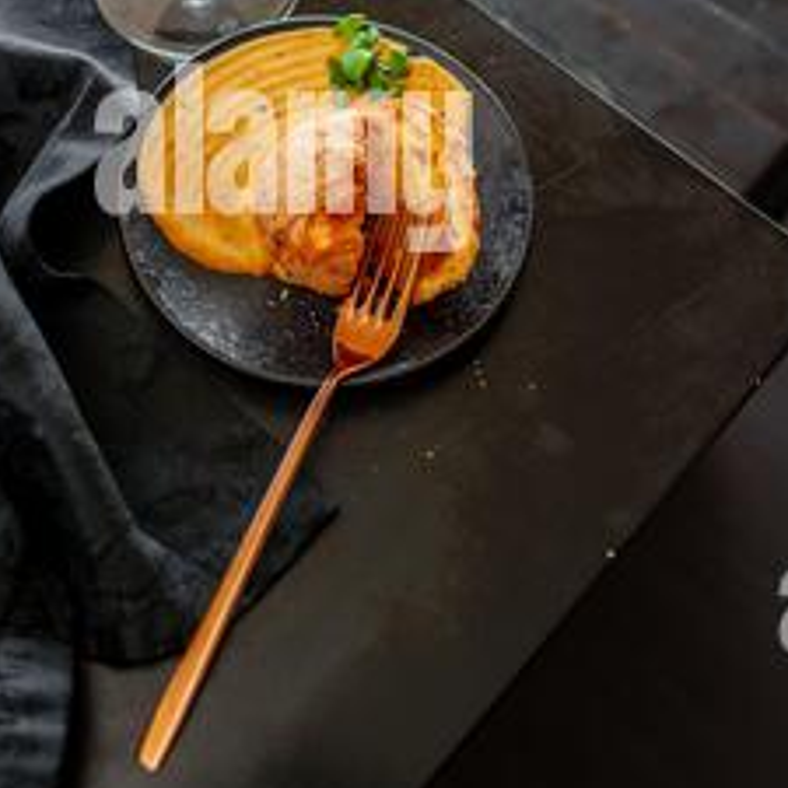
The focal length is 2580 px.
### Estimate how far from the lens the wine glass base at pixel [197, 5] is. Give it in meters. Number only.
0.935

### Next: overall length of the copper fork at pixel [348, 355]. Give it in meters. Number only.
0.199

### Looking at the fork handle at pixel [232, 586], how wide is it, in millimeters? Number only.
7

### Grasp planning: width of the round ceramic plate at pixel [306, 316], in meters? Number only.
0.126

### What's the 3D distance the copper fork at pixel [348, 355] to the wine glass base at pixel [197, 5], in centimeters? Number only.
16.2

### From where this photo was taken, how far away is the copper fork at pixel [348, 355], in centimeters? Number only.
84.0

